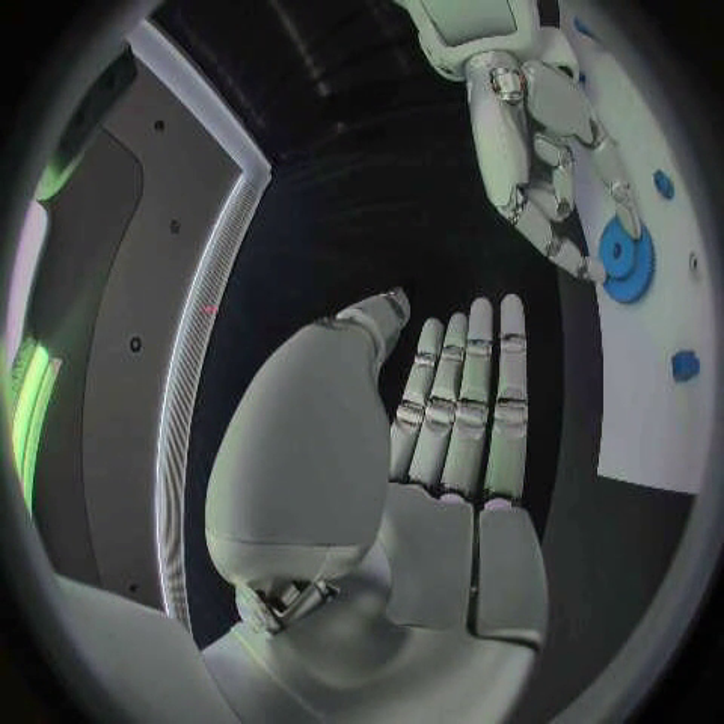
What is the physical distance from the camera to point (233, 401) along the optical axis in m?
0.870

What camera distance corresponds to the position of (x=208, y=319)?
1.087 metres

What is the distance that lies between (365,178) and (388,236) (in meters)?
0.342

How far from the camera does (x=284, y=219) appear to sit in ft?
3.273

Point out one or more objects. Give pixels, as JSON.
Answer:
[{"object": "board", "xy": [664, 432]}, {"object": "gear", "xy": [625, 258]}]

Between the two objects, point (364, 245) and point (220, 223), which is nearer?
point (364, 245)

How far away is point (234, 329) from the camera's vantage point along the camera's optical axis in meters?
0.978

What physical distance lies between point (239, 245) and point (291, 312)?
2.718ft

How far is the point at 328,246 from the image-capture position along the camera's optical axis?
80.0 cm

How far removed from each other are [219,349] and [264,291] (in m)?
0.414

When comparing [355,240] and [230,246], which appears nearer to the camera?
[355,240]

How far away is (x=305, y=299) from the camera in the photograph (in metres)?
0.789

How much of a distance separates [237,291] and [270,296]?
34.7 centimetres

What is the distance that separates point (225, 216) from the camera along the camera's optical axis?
1.101 meters

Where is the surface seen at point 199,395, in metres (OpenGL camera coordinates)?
(-1.019, -0.159, -1.039)

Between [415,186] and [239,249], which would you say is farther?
[239,249]

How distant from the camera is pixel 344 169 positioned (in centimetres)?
88.1

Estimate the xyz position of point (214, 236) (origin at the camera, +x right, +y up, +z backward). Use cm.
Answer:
(-100.8, 69.4, -107.8)
